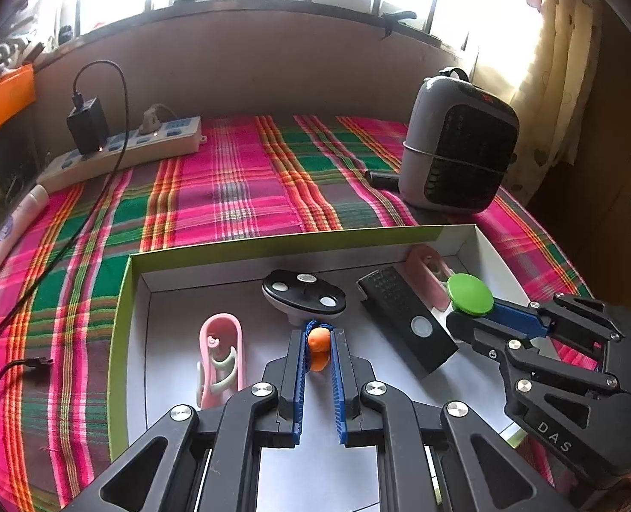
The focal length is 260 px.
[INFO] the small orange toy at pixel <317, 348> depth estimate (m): 0.110
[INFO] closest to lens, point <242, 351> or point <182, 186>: point <242, 351>
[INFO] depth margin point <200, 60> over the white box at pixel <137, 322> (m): 0.199
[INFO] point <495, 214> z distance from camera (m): 0.276
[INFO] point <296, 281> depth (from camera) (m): 0.141
